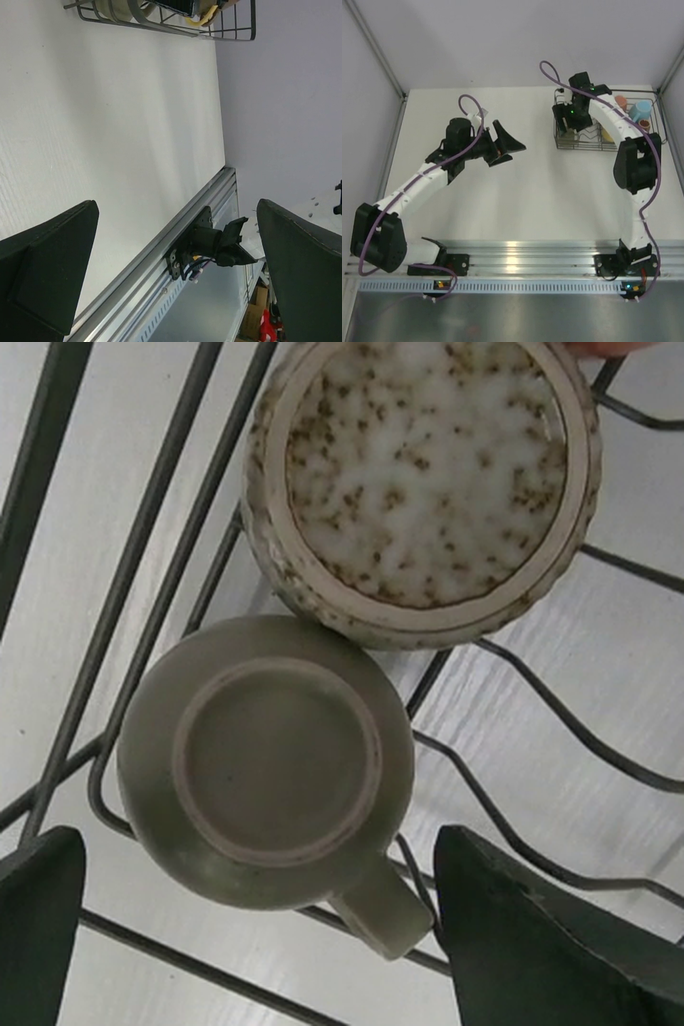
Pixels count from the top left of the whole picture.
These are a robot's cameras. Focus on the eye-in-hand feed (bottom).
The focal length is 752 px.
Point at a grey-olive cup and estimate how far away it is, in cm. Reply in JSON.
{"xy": [260, 759], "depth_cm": 14.8}
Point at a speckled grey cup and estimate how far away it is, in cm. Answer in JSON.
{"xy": [423, 455], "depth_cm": 14.1}
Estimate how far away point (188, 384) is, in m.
0.189
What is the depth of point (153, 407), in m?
0.196
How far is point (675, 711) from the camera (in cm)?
21.7
